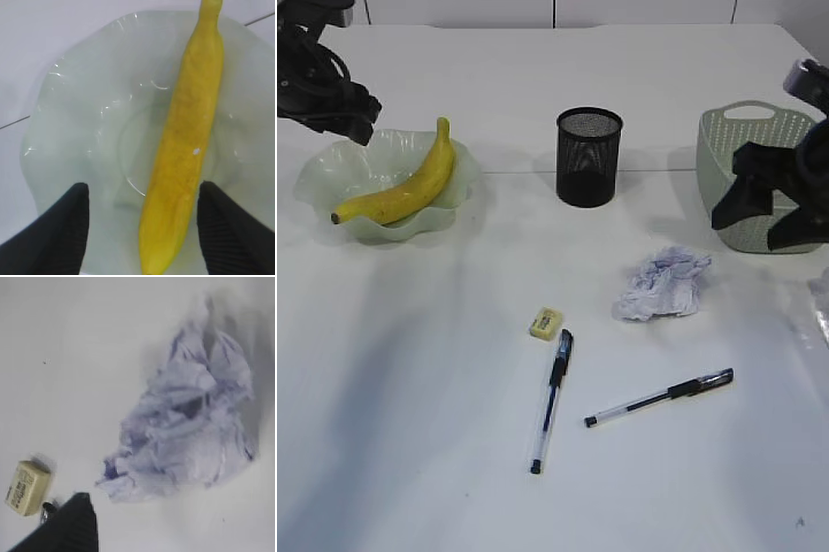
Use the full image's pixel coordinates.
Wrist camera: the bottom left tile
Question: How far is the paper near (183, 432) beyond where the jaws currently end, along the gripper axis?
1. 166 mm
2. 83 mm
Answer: 2. 83 mm

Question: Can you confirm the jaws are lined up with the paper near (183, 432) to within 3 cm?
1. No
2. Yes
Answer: 2. Yes

